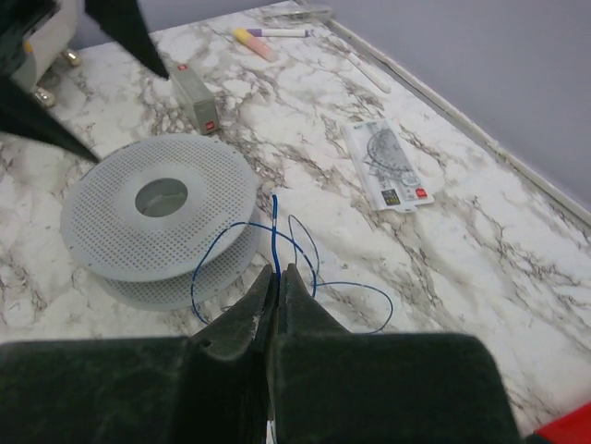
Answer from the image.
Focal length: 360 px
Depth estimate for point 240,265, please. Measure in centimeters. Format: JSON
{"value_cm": 40.2}
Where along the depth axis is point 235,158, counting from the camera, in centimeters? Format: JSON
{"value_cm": 41.2}
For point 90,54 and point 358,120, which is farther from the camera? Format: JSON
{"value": "point 90,54"}
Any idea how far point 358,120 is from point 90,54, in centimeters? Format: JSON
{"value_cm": 52.8}
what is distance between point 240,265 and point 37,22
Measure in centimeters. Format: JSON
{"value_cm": 26.9}
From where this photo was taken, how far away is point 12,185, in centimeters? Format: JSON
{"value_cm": 47.6}
